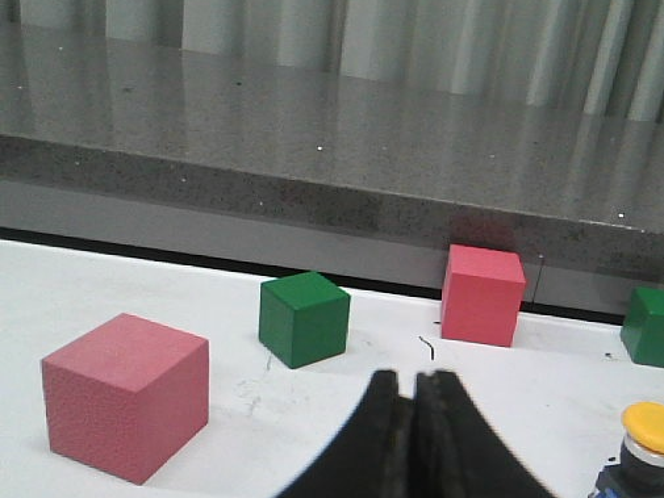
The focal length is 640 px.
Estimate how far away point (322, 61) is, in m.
1.164
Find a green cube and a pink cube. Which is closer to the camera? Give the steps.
Green cube: at (305, 309), depth ≈ 44.5 cm
Pink cube: at (124, 385), depth ≈ 32.2 cm
Compare the depths: 32.2 < 44.5
Closer to the camera: pink cube
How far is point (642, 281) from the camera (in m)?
0.582
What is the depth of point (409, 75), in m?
1.165
